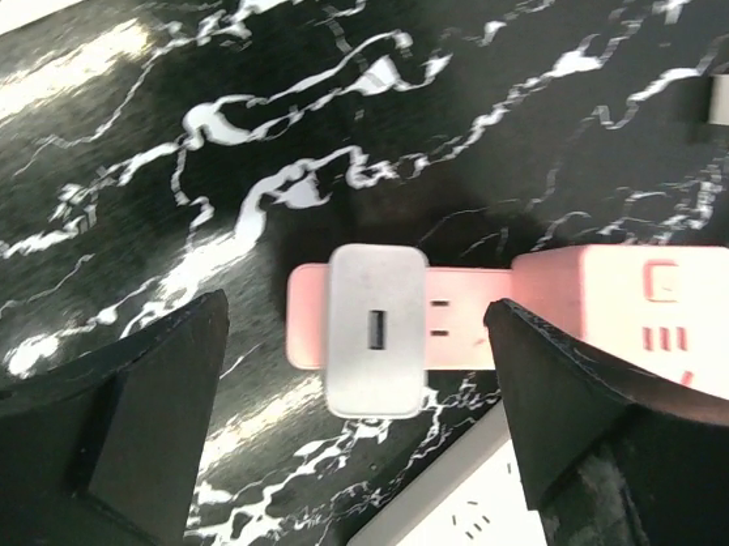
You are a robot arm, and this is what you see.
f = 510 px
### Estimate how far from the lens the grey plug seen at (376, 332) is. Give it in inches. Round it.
Roughly 7 in

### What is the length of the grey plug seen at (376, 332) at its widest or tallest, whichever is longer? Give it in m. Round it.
Roughly 0.06 m

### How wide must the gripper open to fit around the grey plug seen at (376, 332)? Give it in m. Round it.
Roughly 0.03 m

